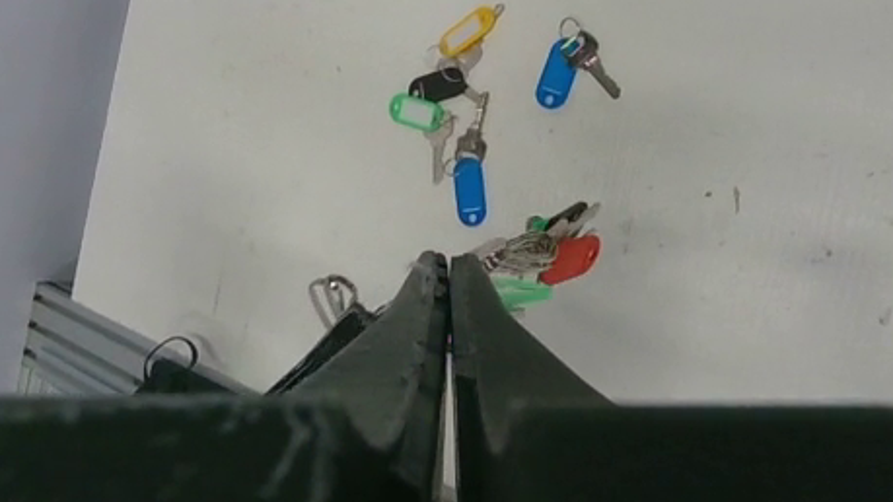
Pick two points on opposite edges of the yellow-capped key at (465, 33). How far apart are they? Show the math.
Physical size: about 5.5 cm
Edges: (441, 52), (502, 7)
Apparent size = sqrt((502 - 441)^2 + (52 - 7)^2) = 76 px
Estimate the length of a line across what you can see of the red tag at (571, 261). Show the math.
Physical size: about 3.5 cm
Edges: (559, 283), (587, 236)
Apparent size = sqrt((587 - 559)^2 + (283 - 236)^2) = 55 px
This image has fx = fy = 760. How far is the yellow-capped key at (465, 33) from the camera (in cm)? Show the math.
Depth = focal length * physical size / apparent size = 760 * 5.5 / 76 = 55.0 cm
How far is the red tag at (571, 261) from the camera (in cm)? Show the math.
Depth = focal length * physical size / apparent size = 760 * 3.5 / 55 = 48.4 cm
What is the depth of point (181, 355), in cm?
67.2
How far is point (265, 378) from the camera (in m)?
0.619
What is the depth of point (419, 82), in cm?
55.8
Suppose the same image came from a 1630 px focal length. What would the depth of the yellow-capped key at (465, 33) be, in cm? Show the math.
Depth = focal length * physical size / apparent size = 1630 * 5.5 / 76 = 118.0 cm
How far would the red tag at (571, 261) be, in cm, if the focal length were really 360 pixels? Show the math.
Depth = focal length * physical size / apparent size = 360 * 3.5 / 55 = 22.9 cm
